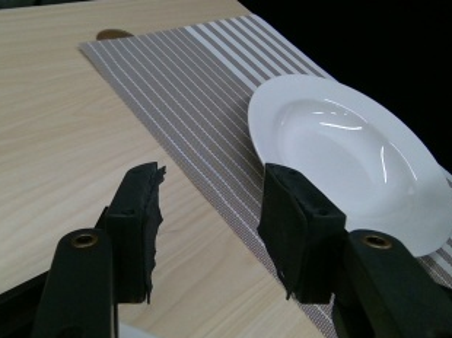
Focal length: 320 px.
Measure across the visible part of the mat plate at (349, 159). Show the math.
Physical size ≈ 21.6 cm
Opposite edges: (260, 86), (450, 234)
Size in the image = √((450 - 260)² + (234 - 86)²) = 241 px
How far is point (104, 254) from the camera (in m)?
0.068
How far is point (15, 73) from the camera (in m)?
0.293
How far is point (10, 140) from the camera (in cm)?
25.0
